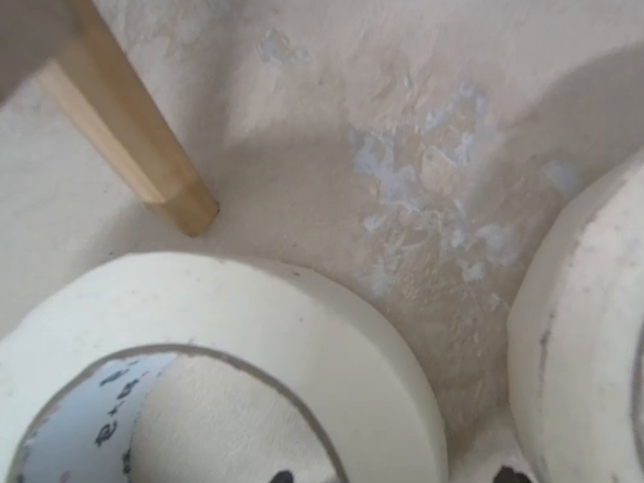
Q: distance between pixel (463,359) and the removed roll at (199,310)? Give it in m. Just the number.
0.069
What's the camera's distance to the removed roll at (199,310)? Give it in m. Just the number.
0.094
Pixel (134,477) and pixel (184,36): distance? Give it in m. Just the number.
0.128
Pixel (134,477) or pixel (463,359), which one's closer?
pixel (463,359)
